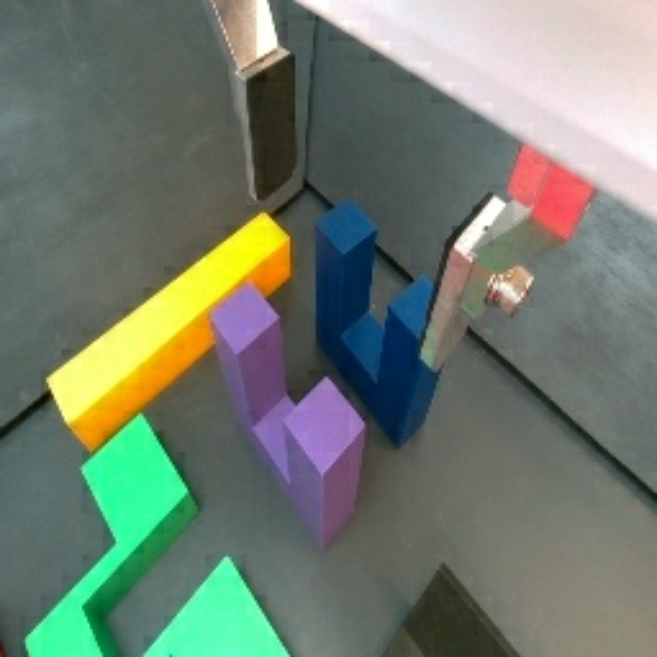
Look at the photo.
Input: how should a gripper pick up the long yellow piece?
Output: grip it across its narrow sides
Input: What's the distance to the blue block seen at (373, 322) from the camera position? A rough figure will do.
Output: About 31 centimeters.
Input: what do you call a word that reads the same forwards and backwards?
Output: it's called a palindrome.
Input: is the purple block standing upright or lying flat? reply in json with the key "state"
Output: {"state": "upright"}
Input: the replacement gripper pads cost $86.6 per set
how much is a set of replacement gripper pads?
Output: $86.6 per set
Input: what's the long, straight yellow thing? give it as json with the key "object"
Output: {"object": "block"}
